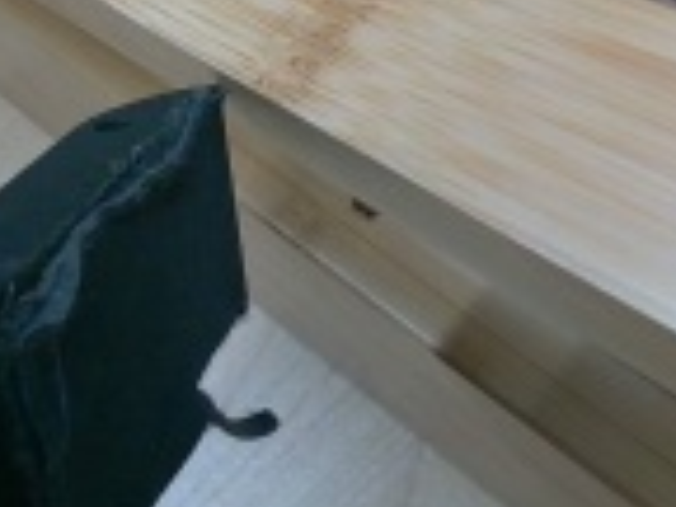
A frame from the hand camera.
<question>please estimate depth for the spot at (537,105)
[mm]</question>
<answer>Roughly 85 millimetres from the viewpoint.</answer>
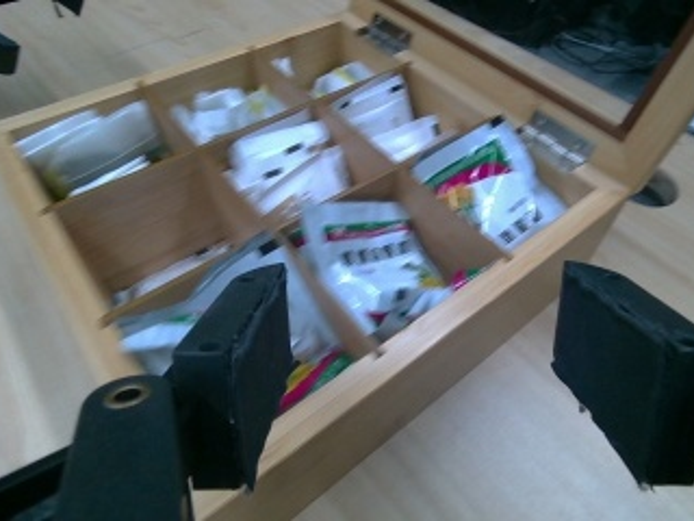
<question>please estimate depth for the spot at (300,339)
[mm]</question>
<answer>Roughly 184 millimetres from the viewpoint.</answer>
